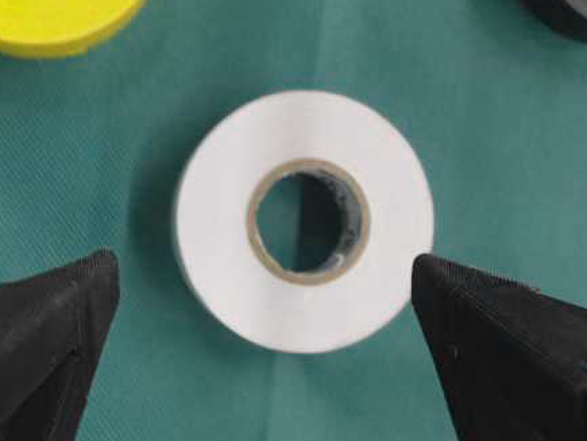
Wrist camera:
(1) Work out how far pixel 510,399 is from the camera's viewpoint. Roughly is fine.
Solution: 115 mm.
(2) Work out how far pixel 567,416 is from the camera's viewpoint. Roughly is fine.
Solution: 96 mm.
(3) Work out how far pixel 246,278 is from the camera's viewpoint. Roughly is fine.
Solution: 240 mm.
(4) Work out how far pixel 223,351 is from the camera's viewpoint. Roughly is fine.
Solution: 253 mm.
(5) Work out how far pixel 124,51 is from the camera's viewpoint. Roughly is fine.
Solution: 250 mm.
